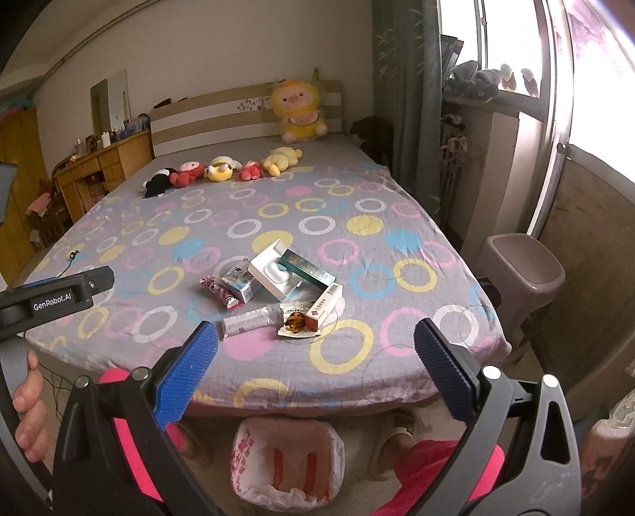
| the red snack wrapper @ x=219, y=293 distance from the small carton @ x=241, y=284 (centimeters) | 5.4 |
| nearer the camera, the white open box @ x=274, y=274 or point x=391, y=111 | white open box @ x=274, y=274 |
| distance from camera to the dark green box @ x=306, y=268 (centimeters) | 49.3 |
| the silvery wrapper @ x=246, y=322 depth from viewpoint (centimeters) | 41.5 |
